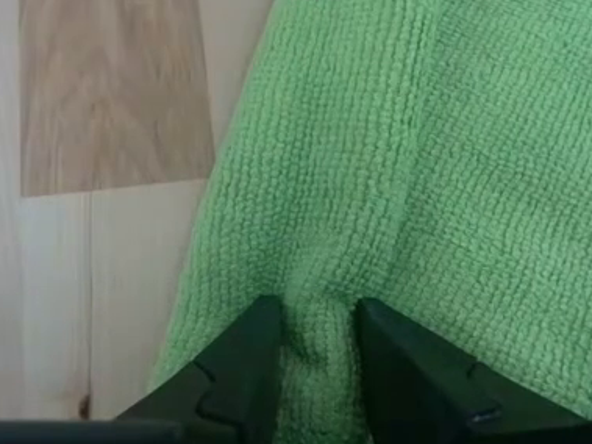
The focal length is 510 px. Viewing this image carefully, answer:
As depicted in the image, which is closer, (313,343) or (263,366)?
(263,366)

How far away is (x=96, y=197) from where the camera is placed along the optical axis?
10.8 centimetres

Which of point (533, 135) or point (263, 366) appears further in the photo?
point (533, 135)

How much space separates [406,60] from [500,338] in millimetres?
63

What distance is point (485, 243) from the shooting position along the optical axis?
0.113 m

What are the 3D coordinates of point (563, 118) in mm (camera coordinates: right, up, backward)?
(63, 25, -123)

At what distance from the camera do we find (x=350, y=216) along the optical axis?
0.348 feet

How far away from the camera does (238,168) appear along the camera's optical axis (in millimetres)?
107

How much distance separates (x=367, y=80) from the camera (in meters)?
0.112

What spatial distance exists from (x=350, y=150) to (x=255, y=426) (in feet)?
0.203

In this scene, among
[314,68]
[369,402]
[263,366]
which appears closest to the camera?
[263,366]

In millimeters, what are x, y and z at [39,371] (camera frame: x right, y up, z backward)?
(-52, -30, -98)

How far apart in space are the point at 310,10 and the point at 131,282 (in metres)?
0.074

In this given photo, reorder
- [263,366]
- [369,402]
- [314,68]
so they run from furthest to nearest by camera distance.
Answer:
[314,68] > [369,402] > [263,366]

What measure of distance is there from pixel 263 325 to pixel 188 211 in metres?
0.034

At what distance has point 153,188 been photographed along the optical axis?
11.0cm

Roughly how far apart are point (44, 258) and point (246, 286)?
0.142 feet

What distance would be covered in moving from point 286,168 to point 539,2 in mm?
80

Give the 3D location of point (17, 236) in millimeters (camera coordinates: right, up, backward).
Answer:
(-59, -3, -104)

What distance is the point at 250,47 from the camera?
0.120m

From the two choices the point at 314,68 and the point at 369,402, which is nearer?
the point at 369,402

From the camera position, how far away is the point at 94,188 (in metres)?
0.108

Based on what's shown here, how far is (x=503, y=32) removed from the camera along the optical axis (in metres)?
0.127
